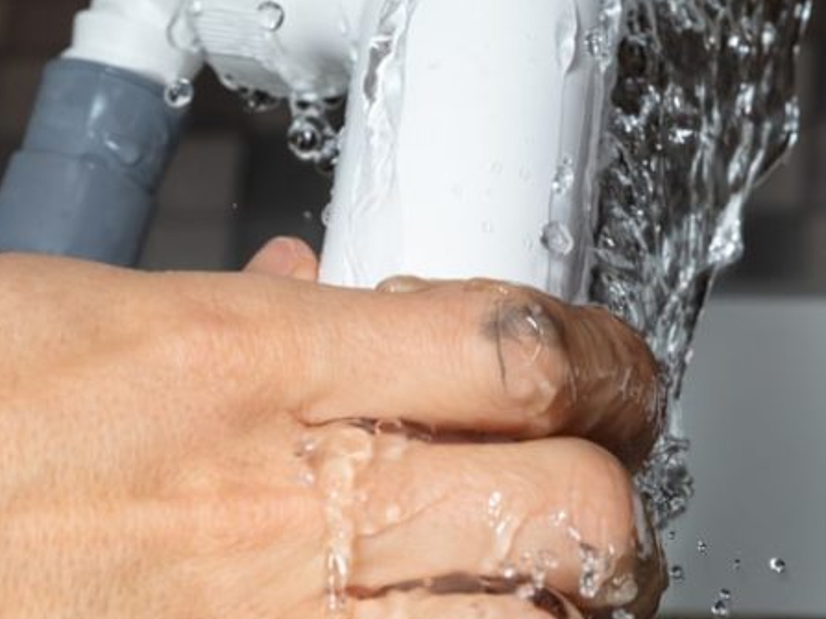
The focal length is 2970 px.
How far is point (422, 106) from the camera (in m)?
0.46
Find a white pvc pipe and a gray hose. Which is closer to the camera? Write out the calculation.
White pvc pipe: pixel (483, 17), depth ≈ 45.8 cm
Gray hose: pixel (85, 167), depth ≈ 52.4 cm
Comparison: 45.8 < 52.4
Closer to the camera: white pvc pipe
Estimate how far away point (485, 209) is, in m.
0.45
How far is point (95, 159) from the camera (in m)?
0.53
